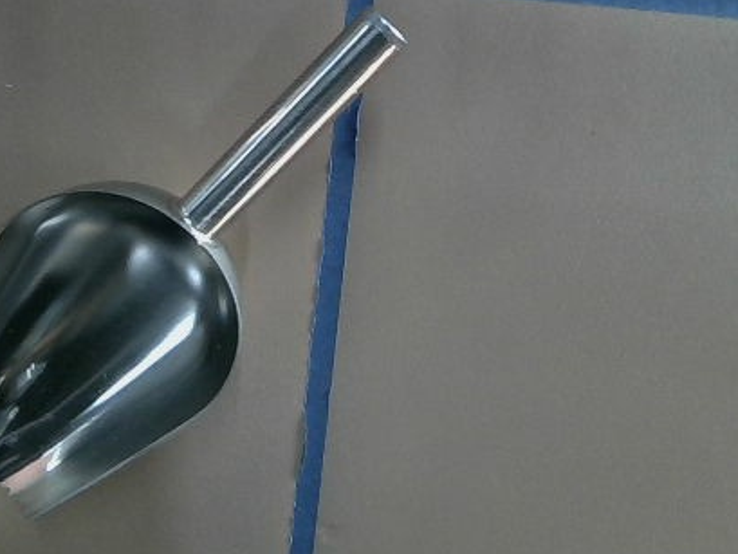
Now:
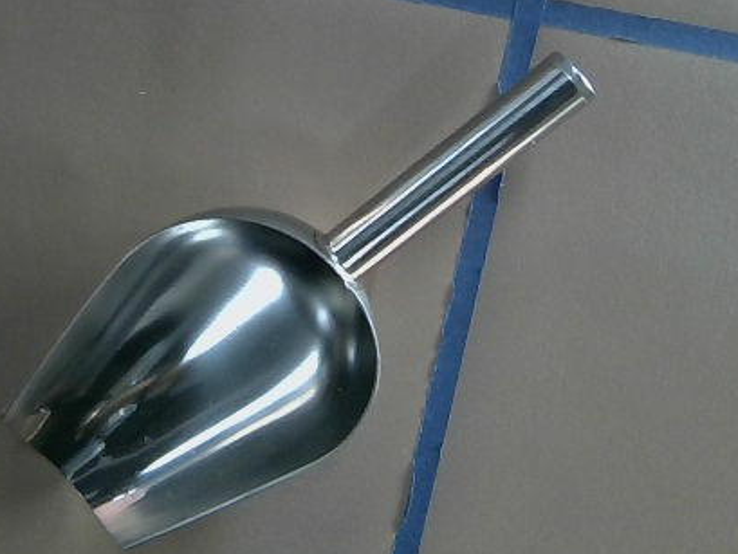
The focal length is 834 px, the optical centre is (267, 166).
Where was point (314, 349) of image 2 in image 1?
[190, 309]
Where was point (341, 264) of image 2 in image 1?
[195, 225]
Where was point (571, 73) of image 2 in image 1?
[380, 24]
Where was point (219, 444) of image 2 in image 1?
[112, 406]
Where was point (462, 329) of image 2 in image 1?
[336, 279]
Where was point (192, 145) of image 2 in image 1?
[62, 130]
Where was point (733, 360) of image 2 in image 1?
[593, 283]
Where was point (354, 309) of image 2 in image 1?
[215, 267]
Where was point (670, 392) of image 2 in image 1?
[537, 320]
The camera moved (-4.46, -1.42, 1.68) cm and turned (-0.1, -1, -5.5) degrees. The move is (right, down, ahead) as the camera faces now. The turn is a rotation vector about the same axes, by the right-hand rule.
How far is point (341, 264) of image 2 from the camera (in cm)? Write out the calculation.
Match in image 1: (195, 225)
Lens distortion: small
Corrected for the turn = (195, 225) rotated by (0.1, 1, 5.5) degrees = (204, 217)
Disparity in x = 204 − 341 = -137 px
Pixels from centre = 204 − 267 = -63 px
Depth = (focal length × move right − pixels from centre × move ahead) ÷ disparity = (834 × (-4.46) − (-63) × 1.68) ÷ (-137) = (-3719.64 − (-105.84)) ÷ (-137) = -3613.8 ÷ (-137) = 26.4 cm
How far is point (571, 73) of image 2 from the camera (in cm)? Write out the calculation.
Match in image 1: (380, 24)
Lens distortion: small
Corrected for the turn = (380, 24) rotated by (0.1, 1, 5.5) degrees = (408, 34)
Disparity in x = 408 − 571 = -163 px
Pixels from centre = 408 − 267 = 141 px
Depth = (focal length × move right − pixels from centre × move ahead) ÷ disparity = (834 × (-4.46) − 141 × 1.68) ÷ (-163) = (-3719.64 − 236.88) ÷ (-163) = -3956.52 ÷ (-163) = 24.3 cm
